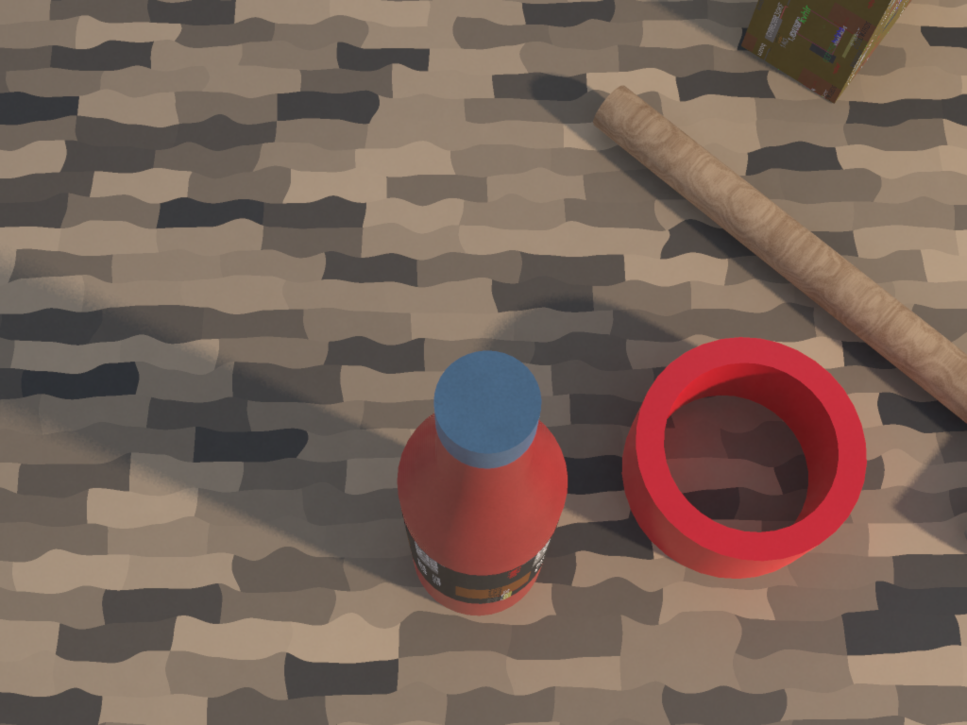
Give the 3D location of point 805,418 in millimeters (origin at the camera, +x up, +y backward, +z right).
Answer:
(-26, -551, 148)

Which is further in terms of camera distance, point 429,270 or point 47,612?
point 429,270

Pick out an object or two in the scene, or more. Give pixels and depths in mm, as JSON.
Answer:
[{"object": "bottle", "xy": [482, 486], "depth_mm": 365}]

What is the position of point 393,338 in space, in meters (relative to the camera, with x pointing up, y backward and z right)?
(0.012, -0.585, -0.044)

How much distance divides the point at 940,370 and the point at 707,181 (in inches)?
5.57

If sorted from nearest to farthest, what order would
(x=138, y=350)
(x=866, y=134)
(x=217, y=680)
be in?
(x=217, y=680) < (x=138, y=350) < (x=866, y=134)

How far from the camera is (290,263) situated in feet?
1.958

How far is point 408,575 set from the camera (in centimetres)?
54.7

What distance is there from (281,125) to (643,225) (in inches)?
7.63

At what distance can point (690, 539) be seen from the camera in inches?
19.95

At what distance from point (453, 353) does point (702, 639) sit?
0.177 m

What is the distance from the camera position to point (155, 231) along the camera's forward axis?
60.1cm

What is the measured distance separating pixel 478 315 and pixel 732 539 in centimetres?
16.7

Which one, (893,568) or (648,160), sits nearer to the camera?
(893,568)

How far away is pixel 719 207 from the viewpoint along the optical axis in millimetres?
588

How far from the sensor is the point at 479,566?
1.364 feet

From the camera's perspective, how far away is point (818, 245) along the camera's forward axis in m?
0.578

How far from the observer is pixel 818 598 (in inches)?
21.54
